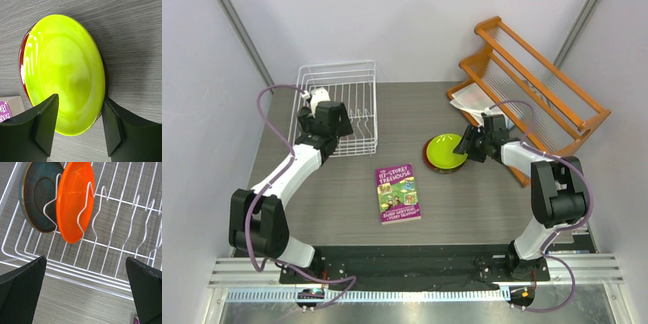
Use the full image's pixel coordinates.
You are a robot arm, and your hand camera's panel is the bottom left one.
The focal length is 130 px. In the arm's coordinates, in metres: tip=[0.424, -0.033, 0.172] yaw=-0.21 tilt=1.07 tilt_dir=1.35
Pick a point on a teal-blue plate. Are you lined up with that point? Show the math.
Teal-blue plate: pixel (36, 199)
Going straight down, the gripper lands at: (86, 264)
Error right in the image ~ -0.089 m
Error up in the image ~ 0.109 m
Image right, in the arm's axes = (cos(yaw), sin(yaw)) = (cos(-0.21), sin(-0.21)) = (0.978, -0.208)
Image up, in the arm's axes = (-sin(yaw), cos(yaw)) = (0.208, 0.978)
Move = error right * image right + error up * image up = -0.089 * (0.978, -0.208) + 0.109 * (0.208, 0.978) = (-0.064, 0.125) m
Target = tip + move = (0.424, -0.033) + (-0.064, 0.125) = (0.360, 0.092) m
Length of the move = sqrt((-0.064)**2 + 0.125**2) = 0.140 m
Lined up (within 0.02 m)? 0.140 >= 0.02, so no
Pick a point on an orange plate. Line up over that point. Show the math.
Orange plate: pixel (75, 199)
Going straight down, the gripper lands at: (86, 264)
Error right in the image ~ -0.022 m
Error up in the image ~ 0.111 m
Image right, in the arm's axes = (cos(yaw), sin(yaw)) = (cos(-0.21), sin(-0.21)) = (0.978, -0.208)
Image up, in the arm's axes = (-sin(yaw), cos(yaw)) = (0.208, 0.978)
Move = error right * image right + error up * image up = -0.022 * (0.978, -0.208) + 0.111 * (0.208, 0.978) = (0.002, 0.113) m
Target = tip + move = (0.424, -0.033) + (0.002, 0.113) = (0.426, 0.080) m
Length of the move = sqrt(0.002**2 + 0.113**2) = 0.113 m
Lined up to begin with (within 0.02 m)? 0.113 >= 0.02, so no
